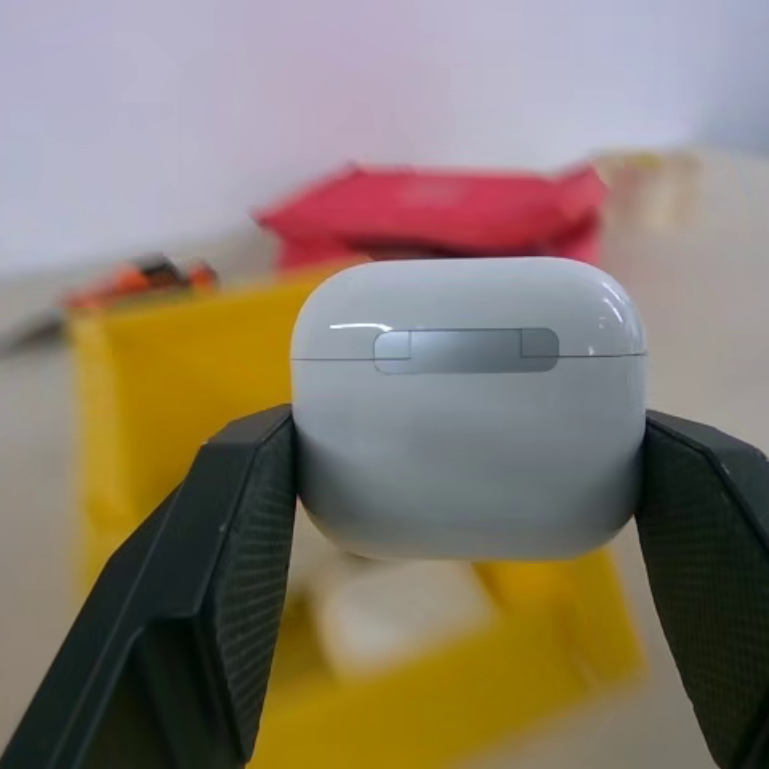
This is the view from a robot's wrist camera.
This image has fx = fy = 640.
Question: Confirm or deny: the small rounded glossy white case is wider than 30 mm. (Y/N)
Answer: Y

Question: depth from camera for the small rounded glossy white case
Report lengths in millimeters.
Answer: 89

